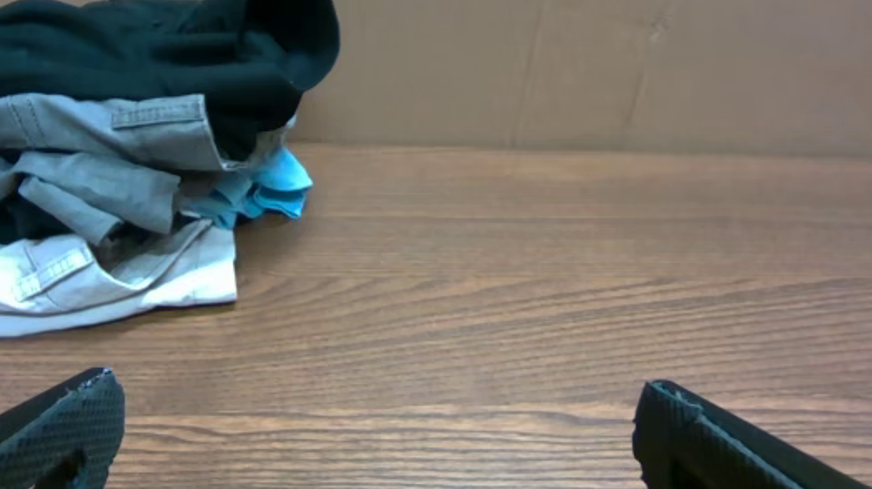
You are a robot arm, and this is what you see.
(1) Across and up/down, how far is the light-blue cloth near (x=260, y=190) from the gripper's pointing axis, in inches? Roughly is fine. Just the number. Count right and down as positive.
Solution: (-4, 5)
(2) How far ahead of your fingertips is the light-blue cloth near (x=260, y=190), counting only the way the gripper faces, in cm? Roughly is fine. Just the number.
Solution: 35
